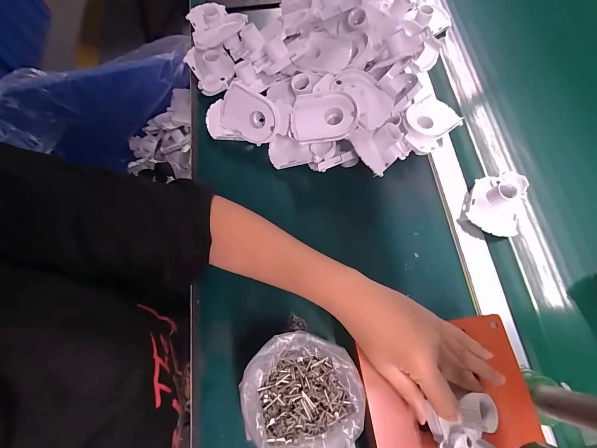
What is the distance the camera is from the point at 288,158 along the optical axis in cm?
42.5

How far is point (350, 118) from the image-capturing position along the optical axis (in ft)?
1.262

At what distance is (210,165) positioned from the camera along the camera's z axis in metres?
0.444

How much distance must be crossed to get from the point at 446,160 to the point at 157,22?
4.248 ft

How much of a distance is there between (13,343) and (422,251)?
15.80 inches

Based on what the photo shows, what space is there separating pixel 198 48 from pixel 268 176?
235mm

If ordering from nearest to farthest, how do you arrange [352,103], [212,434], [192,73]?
[212,434], [352,103], [192,73]

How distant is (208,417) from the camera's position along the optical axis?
333 millimetres

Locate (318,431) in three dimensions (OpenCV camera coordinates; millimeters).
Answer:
(18, 186, 271)

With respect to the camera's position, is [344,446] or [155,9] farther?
[155,9]

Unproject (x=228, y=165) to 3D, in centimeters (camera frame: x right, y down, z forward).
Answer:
(-10.3, -8.6, 44.7)

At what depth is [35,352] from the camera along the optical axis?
190 millimetres

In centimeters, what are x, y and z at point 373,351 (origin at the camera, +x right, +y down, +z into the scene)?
(6.4, 10.9, 25.9)

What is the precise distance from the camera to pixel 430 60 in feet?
1.496

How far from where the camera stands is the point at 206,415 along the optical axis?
0.333 meters

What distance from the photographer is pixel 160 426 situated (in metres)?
0.237

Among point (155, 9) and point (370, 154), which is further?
point (155, 9)

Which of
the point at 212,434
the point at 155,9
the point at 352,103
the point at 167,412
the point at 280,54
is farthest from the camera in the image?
the point at 155,9

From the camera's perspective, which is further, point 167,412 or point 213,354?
point 213,354

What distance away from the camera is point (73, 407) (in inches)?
7.89

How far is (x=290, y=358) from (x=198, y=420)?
0.467ft

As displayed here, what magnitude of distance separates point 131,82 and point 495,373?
0.833 m

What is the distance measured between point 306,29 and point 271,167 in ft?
0.691
